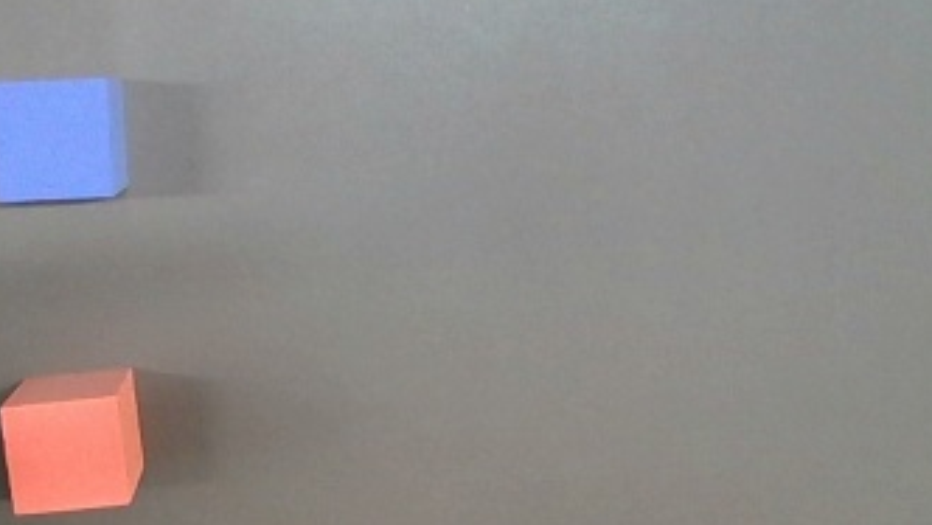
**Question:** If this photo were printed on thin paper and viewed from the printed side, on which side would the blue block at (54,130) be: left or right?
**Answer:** left

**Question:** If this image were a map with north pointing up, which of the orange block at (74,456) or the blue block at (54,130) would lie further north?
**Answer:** the blue block

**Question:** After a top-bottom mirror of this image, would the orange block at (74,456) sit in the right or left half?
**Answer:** left

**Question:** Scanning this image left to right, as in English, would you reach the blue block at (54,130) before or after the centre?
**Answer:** before

